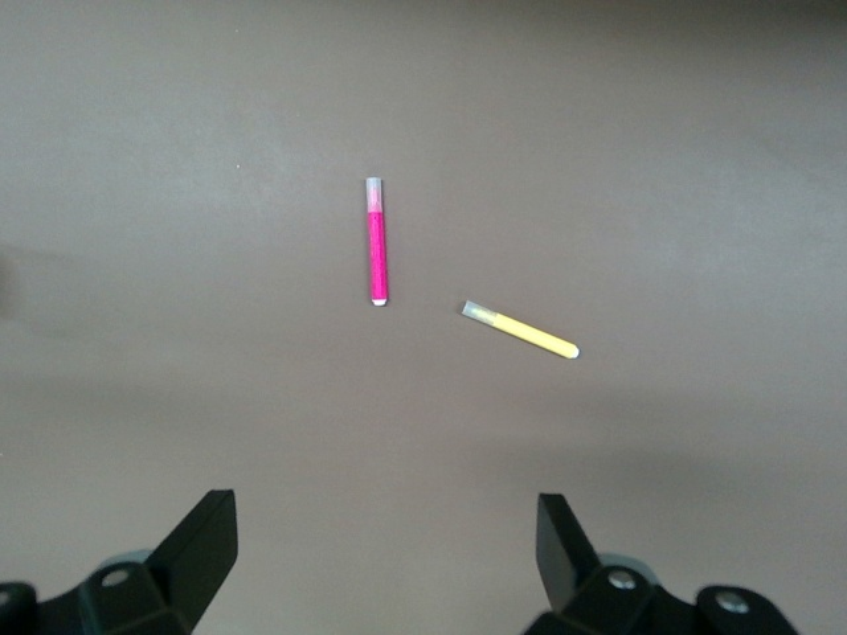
Measured from the fingertips, the yellow pen at (523, 332) is 41.0 centimetres away.
